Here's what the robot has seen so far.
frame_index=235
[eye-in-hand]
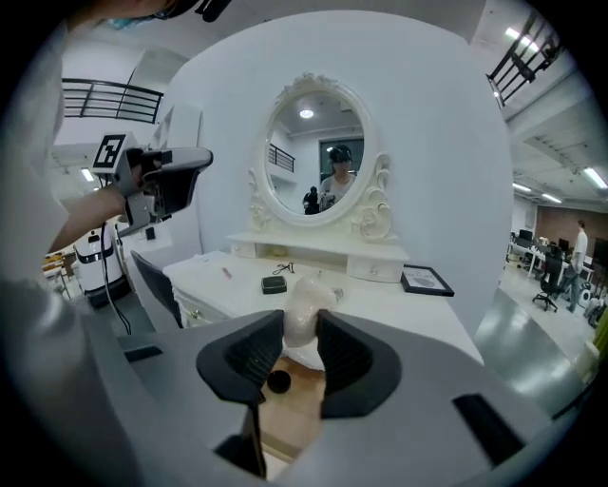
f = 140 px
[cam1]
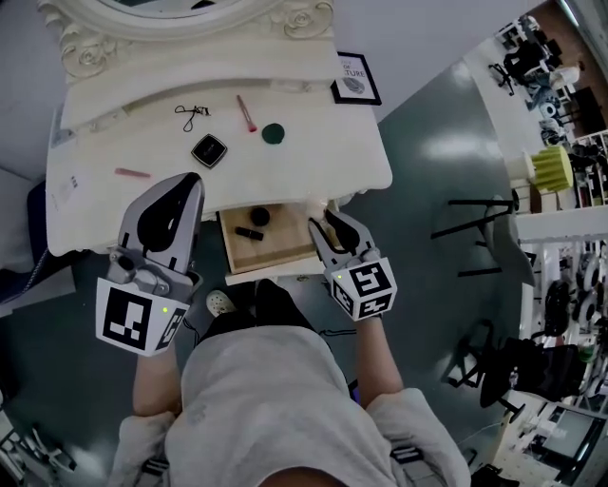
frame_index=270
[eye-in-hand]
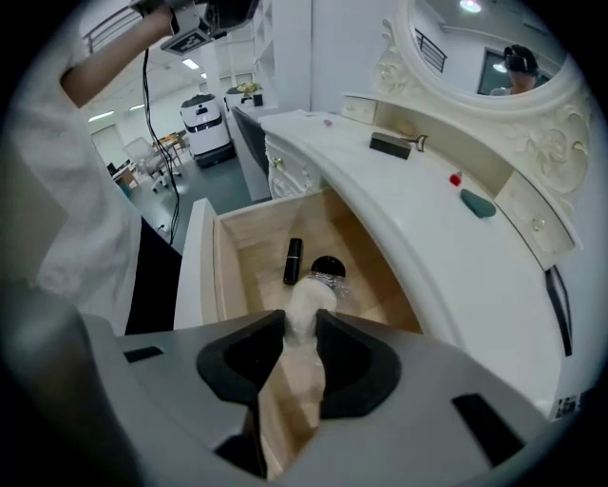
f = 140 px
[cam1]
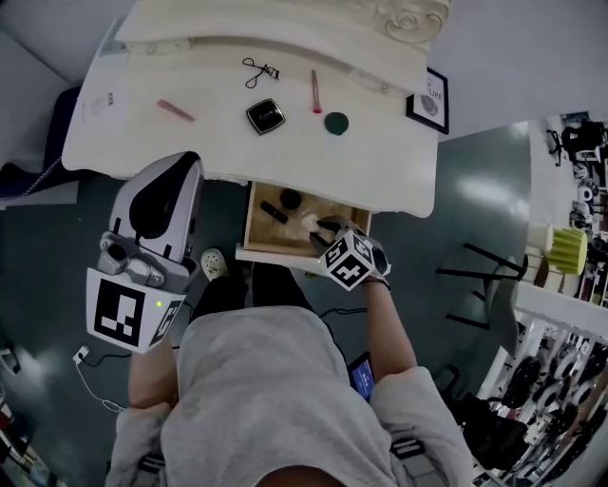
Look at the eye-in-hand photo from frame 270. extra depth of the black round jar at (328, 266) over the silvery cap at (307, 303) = 9.6cm.
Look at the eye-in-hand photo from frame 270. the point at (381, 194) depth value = 11.4cm.
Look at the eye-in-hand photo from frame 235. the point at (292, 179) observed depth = 63.6cm.
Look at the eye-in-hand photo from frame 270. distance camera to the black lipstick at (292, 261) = 20.3cm.
